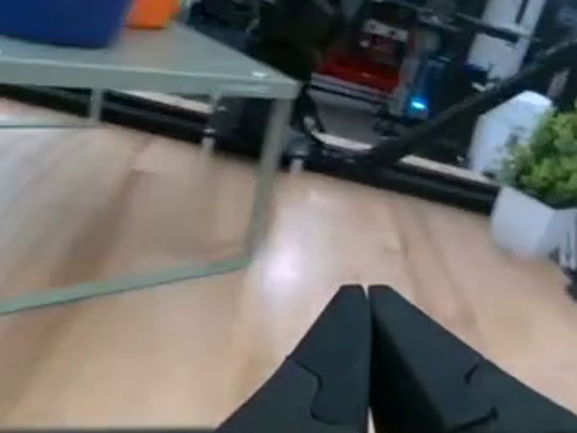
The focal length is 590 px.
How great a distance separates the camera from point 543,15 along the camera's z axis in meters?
3.681

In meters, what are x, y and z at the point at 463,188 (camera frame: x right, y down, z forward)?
(0.223, -0.036, 0.743)

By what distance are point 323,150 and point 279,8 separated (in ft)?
0.785

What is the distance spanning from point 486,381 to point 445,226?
615 mm

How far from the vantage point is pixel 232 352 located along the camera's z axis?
37.3 cm

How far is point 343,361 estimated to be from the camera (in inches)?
2.93

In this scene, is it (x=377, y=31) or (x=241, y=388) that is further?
(x=377, y=31)

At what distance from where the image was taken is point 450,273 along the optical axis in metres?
0.557

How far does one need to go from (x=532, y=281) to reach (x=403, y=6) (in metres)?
0.300

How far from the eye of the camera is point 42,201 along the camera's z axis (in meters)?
0.490

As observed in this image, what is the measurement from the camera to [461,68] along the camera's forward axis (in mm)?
3580

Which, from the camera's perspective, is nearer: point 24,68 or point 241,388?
point 24,68

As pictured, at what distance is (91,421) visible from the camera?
0.297 meters

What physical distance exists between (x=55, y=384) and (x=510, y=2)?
12.545 feet

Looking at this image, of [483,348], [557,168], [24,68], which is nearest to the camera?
[24,68]

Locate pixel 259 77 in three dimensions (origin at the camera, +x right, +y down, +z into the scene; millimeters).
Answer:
(-19, -94, 399)

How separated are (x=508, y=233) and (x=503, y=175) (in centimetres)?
6.4

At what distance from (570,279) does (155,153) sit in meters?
0.466

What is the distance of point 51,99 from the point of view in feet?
2.244

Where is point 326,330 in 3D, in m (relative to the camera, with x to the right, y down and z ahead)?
(0.006, 0.016, 0.085)

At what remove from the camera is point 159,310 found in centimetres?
39.3

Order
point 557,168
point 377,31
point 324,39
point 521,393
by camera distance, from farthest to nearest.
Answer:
point 557,168 > point 377,31 > point 324,39 > point 521,393

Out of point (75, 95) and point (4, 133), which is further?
point (75, 95)
